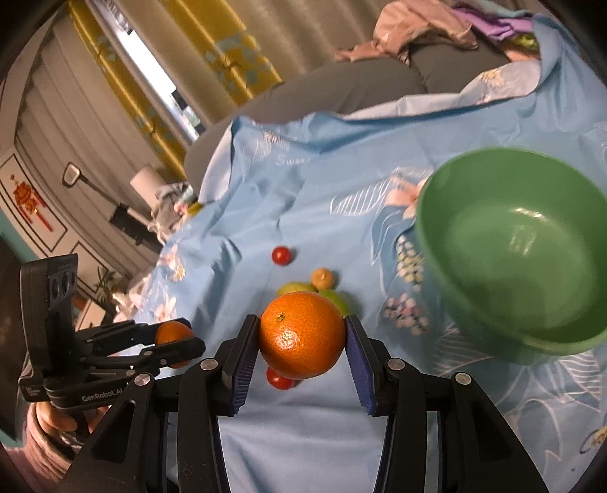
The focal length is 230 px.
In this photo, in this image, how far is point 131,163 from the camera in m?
1.066

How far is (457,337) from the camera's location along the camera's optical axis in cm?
15.0

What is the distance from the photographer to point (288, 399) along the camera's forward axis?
0.606 ft

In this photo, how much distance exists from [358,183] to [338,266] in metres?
0.161

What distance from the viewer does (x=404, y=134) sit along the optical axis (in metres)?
0.398

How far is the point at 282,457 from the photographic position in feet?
0.472

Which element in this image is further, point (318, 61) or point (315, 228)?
point (318, 61)

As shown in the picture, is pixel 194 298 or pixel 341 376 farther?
pixel 194 298

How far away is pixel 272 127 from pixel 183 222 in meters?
0.464

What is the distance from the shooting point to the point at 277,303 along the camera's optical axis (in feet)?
0.361

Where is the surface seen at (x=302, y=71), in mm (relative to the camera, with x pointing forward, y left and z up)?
(729, 0, 771)

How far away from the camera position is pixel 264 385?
20.8 cm

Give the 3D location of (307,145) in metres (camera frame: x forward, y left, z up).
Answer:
(0.503, -0.011, 0.270)

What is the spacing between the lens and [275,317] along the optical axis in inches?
4.11

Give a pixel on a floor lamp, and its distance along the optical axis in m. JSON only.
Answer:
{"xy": [143, 182], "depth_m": 0.964}

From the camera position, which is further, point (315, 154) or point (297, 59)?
point (297, 59)

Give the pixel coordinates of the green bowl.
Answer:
(530, 247)

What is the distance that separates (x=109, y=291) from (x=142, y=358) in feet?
7.935

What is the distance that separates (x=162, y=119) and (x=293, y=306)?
1.238 meters
